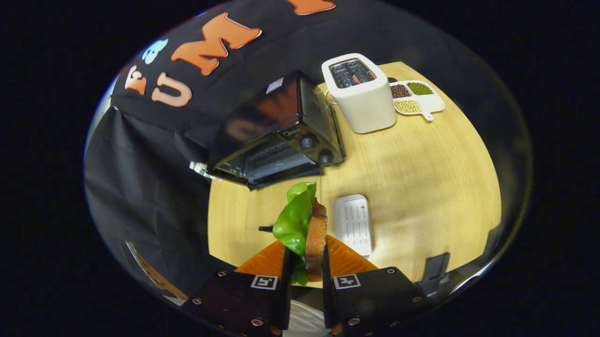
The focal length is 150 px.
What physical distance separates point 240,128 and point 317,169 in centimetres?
22.0

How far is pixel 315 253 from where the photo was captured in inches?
3.98

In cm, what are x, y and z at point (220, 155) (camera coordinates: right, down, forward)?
(-21.5, -5.7, 34.6)

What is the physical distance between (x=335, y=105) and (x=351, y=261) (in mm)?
497

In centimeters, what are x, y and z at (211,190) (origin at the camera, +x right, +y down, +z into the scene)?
(-51.1, 10.0, 72.5)

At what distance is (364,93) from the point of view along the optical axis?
22.8cm

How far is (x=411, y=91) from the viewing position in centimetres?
31.0

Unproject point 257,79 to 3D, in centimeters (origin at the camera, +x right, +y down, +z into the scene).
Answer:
(-20.3, -47.3, 51.6)

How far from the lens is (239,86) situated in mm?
544

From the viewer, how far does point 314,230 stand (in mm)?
113

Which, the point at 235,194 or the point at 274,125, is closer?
the point at 274,125

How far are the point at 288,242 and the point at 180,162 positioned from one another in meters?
1.167

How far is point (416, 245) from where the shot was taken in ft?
0.763

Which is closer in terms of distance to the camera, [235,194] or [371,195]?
[371,195]

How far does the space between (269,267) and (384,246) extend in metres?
0.298

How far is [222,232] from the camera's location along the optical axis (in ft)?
1.889

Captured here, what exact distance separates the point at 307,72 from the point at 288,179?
0.503 meters

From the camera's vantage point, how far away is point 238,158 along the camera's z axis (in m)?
0.449

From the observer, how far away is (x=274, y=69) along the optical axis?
0.469m

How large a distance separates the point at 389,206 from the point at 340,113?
332 mm

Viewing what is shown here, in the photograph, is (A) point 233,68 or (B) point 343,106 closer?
(B) point 343,106

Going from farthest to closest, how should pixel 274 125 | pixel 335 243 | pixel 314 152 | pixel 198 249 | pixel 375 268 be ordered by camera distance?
pixel 198 249 > pixel 314 152 > pixel 274 125 > pixel 335 243 > pixel 375 268

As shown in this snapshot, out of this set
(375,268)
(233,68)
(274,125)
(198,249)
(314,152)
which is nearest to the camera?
(375,268)
